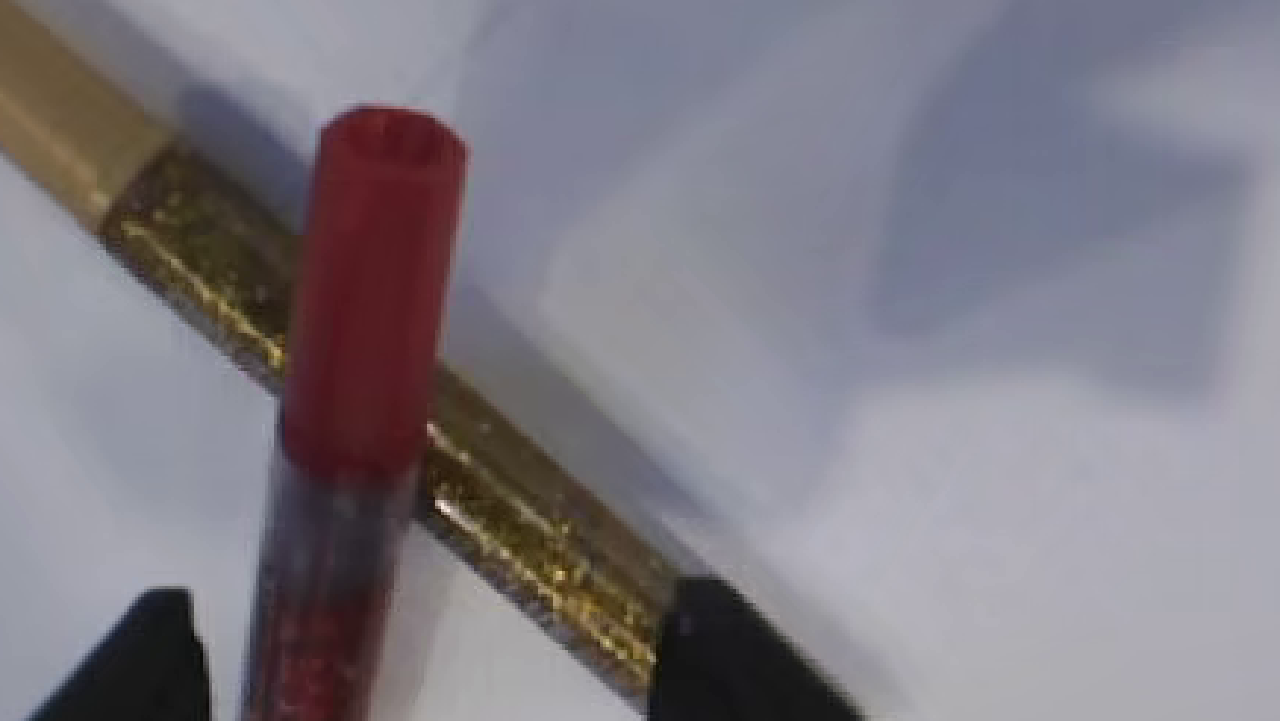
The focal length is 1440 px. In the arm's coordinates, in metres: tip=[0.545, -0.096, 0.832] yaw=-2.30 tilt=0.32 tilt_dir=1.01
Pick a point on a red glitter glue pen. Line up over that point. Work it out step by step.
Red glitter glue pen: pixel (331, 551)
Spot straight below the gripper: (503, 441)
Offset right in the picture ≈ -0.014 m
Offset up in the picture ≈ -0.007 m
Picture right, in the arm's axes = (cos(yaw), sin(yaw)) = (cos(-2.30), sin(-2.30)) = (-0.666, -0.746)
Picture up, in the arm's axes = (-sin(yaw), cos(yaw)) = (0.746, -0.666)
Move = offset right × picture right + offset up × picture up = -0.014 × (-0.666, -0.746) + (-0.007) × (0.746, -0.666) = (0.004, 0.015) m
Target = tip + move = (0.545, -0.096) + (0.004, 0.015) = (0.549, -0.081) m
Length of the move = √(0.004² + 0.015²) = 0.016 m
Lined up before moving (within 0.02 m)? 0.016 < 0.02, so yes
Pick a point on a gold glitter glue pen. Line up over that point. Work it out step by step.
Gold glitter glue pen: pixel (254, 272)
Spot straight below the gripper: (503, 441)
Offset right in the picture ≈ -0.026 m
Offset up in the picture ≈ 0.016 m
Picture right, in the arm's axes = (cos(yaw), sin(yaw)) = (cos(-2.30), sin(-2.30)) = (-0.666, -0.746)
Picture up, in the arm's axes = (-sin(yaw), cos(yaw)) = (0.746, -0.666)
Move = offset right × picture right + offset up × picture up = -0.026 × (-0.666, -0.746) + 0.016 × (0.746, -0.666) = (0.029, 0.009) m
Target = tip + move = (0.545, -0.096) + (0.029, 0.009) = (0.574, -0.087) m
Length of the move = √(0.029² + 0.009²) = 0.030 m
Lined up before moving (within 0.02 m)? 0.030 ≥ 0.02, so no
